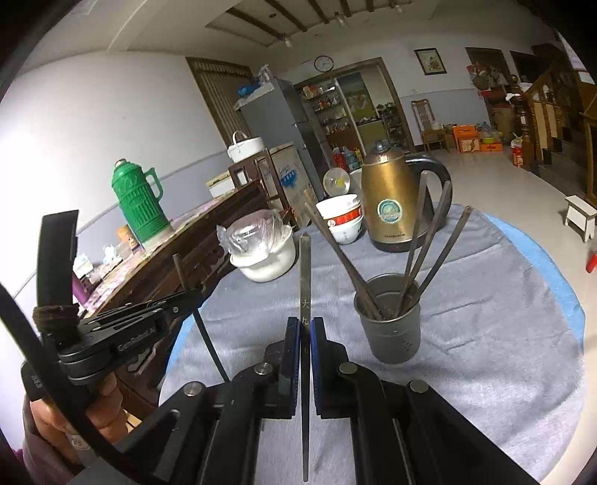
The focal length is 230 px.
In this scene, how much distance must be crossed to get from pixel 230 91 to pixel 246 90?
0.35 m

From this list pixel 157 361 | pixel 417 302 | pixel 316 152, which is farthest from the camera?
pixel 316 152

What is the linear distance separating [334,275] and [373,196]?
192mm

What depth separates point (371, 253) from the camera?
1.707ft

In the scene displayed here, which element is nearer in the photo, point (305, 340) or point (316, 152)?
point (305, 340)

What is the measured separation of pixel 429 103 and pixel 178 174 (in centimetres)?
432.3

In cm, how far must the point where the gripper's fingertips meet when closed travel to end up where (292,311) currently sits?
33.9

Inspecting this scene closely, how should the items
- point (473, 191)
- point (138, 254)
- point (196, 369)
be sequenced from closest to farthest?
point (196, 369), point (138, 254), point (473, 191)

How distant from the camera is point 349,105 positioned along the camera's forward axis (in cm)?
383.6

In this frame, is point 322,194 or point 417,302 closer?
point 417,302

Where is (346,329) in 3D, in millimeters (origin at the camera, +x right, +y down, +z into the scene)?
(73, 110, 368)

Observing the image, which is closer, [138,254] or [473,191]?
[138,254]

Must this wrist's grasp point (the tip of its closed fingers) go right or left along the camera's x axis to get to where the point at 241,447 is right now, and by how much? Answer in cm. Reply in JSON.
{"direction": "left", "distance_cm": 1.8}

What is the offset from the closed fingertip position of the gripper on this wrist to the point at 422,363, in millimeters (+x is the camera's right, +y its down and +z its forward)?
(160, 99, 128)

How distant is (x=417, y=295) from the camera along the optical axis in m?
0.22

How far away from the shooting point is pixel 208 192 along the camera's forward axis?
2.01 meters

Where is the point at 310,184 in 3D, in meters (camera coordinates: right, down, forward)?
(0.109, -0.977, 2.735)

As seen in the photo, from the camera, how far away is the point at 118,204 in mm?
1193

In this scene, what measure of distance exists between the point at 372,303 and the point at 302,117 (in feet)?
10.61

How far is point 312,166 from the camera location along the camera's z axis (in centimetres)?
276.3

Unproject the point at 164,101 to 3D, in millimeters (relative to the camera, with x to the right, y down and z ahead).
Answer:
(-1329, -1562, 1495)

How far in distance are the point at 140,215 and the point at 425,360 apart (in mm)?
831

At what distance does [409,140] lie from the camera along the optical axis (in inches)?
143.28

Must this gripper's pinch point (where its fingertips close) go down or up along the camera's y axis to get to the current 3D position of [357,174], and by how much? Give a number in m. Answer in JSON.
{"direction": "up", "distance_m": 0.238}

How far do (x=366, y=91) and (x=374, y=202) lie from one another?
4686 mm

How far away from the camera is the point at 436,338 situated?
27.7 centimetres

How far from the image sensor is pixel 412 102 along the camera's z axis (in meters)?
3.10
